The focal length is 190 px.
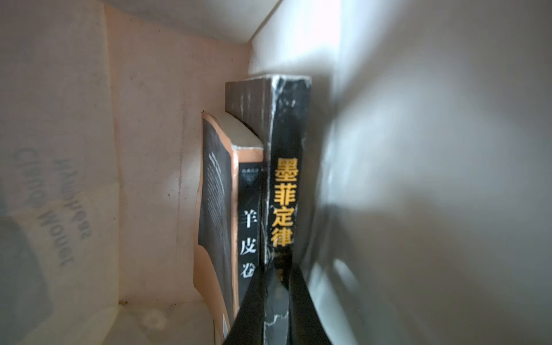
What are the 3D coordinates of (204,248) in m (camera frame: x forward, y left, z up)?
(0.179, 0.063, -0.068)

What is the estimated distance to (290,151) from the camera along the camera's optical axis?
81mm

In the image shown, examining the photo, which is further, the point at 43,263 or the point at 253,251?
the point at 43,263

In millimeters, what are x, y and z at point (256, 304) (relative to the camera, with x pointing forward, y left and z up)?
(70, 6, -46)

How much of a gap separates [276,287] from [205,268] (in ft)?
0.341

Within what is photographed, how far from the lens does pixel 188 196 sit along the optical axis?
23.2 cm

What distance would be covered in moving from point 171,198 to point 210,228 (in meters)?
0.110

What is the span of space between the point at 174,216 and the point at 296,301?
8.21 inches

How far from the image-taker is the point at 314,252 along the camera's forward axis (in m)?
0.107

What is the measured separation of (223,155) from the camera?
10.4 cm

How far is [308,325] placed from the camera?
6.2cm

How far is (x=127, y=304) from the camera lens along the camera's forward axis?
251 mm

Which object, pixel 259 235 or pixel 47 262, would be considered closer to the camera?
pixel 259 235

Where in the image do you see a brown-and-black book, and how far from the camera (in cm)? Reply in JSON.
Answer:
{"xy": [220, 209], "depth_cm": 11.2}

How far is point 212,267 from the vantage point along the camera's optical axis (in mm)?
150

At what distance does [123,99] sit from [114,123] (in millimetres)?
24

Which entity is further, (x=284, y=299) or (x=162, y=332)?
(x=162, y=332)

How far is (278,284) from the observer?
0.306ft
